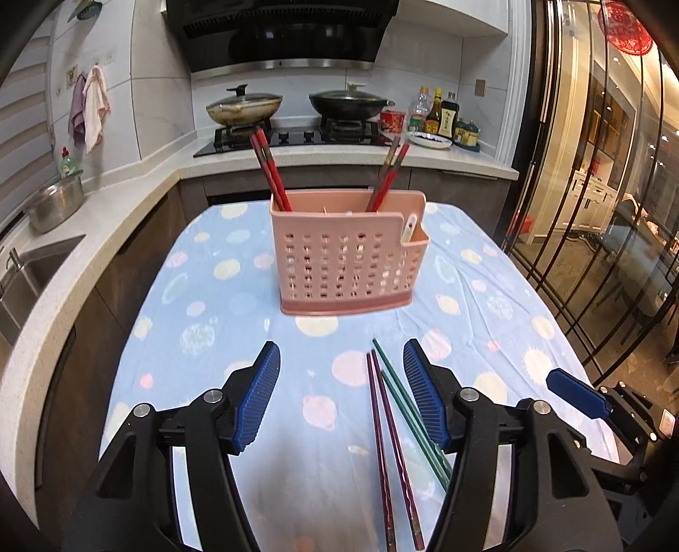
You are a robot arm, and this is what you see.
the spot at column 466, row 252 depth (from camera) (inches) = 18.9
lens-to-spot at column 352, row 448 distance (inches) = 8.4
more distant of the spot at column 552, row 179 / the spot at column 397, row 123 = spot at column 552, row 179
